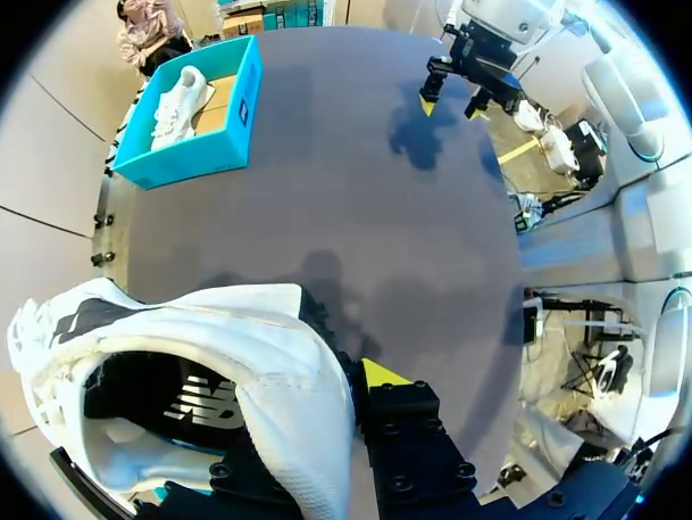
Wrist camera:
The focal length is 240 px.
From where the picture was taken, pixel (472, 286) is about 47.5 centimetres away.
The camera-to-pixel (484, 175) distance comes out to 52.1 centimetres.
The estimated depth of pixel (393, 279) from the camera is 46.1 centimetres.
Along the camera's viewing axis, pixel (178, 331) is 6.7 centimetres out.
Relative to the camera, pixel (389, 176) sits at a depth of 49.1 centimetres.
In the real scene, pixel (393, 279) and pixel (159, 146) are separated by 60.7 centimetres, point to point.
